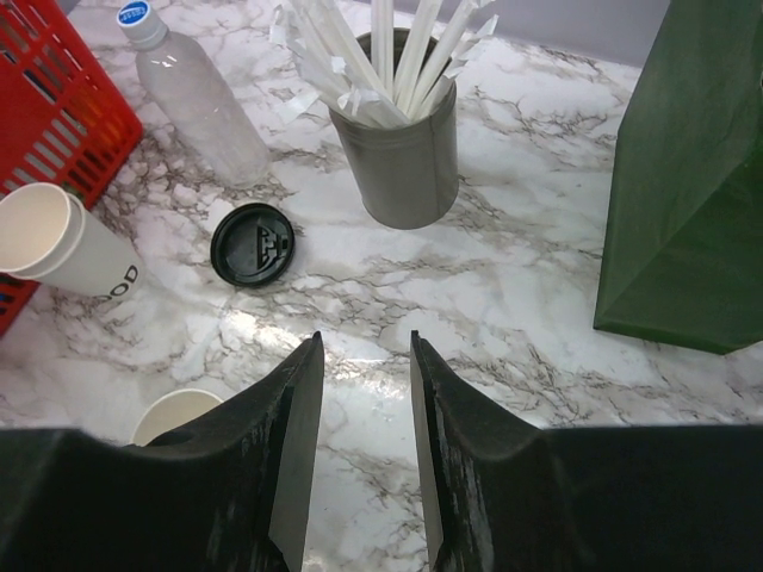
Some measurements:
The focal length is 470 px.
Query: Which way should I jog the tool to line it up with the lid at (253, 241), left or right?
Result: left
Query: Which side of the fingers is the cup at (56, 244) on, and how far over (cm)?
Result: left by 27.5 centimeters
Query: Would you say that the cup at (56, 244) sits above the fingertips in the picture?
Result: yes
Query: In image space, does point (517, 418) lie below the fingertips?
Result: yes
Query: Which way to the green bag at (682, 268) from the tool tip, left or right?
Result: right
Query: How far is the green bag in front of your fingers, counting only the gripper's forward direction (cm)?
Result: 10.7 centimeters
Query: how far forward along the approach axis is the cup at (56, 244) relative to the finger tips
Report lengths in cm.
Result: 20.6 centimeters
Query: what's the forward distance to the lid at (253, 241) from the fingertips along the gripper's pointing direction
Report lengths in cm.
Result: 28.2 centimeters
